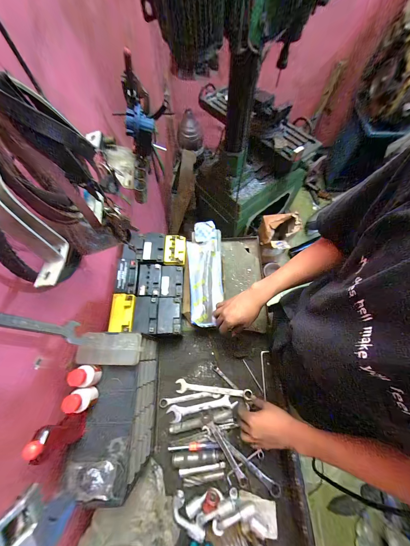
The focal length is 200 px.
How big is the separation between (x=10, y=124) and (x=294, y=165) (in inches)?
46.93

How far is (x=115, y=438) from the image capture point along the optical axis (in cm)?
39.4

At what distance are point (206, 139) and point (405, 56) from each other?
1.248 m

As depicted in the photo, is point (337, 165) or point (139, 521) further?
point (337, 165)

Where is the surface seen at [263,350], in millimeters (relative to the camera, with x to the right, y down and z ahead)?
(186, 245, 630)

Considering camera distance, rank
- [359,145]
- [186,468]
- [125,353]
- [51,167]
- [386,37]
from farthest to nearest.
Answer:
[359,145], [386,37], [186,468], [125,353], [51,167]

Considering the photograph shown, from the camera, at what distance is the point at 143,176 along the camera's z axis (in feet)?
1.893

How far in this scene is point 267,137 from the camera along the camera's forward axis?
1.019 meters

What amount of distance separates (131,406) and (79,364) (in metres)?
0.140

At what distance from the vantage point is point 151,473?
0.511 meters

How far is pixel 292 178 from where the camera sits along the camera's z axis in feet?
3.935

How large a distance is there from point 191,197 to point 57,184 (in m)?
1.218

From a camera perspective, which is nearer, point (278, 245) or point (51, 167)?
point (51, 167)

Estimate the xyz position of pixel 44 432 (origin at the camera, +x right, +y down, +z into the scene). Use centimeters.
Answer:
(-24.5, 24.4, 30.5)

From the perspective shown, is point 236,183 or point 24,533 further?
point 236,183

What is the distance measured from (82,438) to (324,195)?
202.4 cm

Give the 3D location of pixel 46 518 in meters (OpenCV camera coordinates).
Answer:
(-0.153, 0.237, 0.193)

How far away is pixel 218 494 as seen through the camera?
1.611 feet

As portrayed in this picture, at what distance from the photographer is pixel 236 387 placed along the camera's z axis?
593 mm

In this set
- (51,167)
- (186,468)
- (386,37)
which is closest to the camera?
(51,167)

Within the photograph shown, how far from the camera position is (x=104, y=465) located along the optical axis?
0.366m

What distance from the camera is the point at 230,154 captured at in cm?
99.1

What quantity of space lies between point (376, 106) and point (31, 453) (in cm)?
184.6
